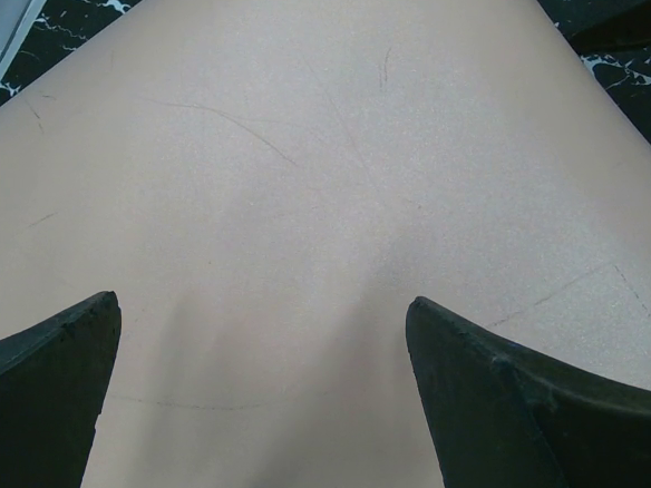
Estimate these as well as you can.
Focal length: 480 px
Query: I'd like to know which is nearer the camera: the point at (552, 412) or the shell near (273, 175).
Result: The point at (552, 412).
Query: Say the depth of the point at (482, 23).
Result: 19.5 centimetres.
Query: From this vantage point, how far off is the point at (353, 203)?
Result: 18.9 centimetres.
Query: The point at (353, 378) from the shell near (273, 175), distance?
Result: 8.4 centimetres.
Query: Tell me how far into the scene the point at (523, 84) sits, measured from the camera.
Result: 19.1 centimetres.
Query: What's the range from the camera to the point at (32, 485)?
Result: 8.9 centimetres.
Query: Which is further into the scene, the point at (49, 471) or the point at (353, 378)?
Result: The point at (353, 378).
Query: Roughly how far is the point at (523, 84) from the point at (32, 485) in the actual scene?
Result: 19.9 centimetres.
